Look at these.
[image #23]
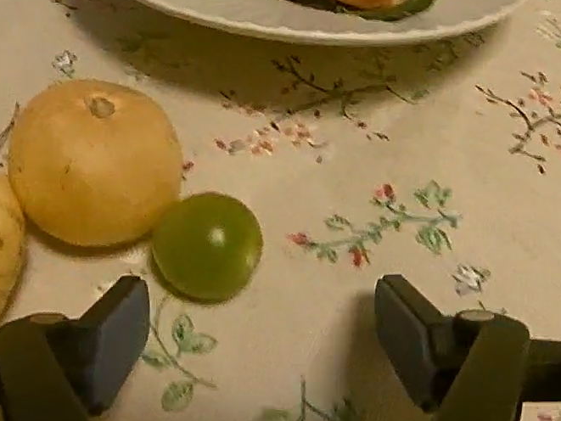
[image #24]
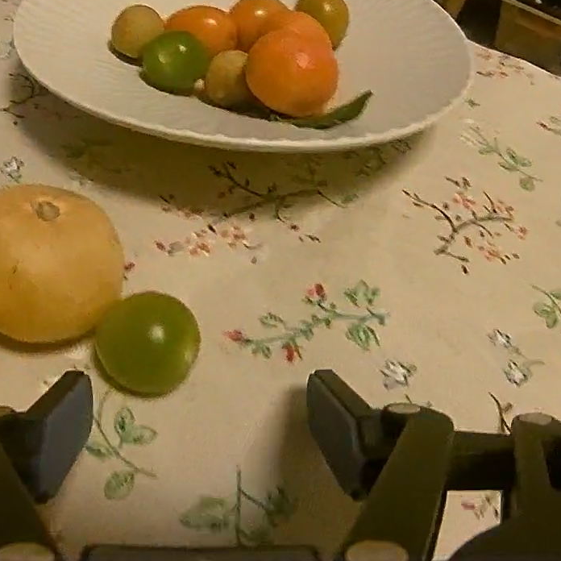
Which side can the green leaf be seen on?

Left

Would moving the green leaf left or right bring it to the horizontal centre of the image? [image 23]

Right

